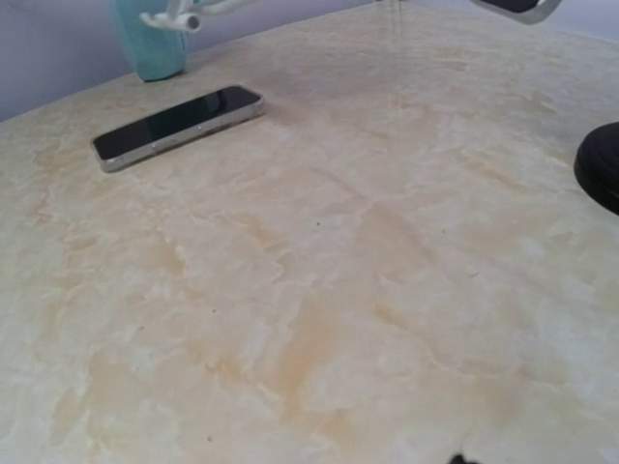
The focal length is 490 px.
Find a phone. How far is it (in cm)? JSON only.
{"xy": [211, 113], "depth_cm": 41.0}
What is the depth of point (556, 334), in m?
0.188
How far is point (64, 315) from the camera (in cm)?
24.3
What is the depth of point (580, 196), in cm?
26.0
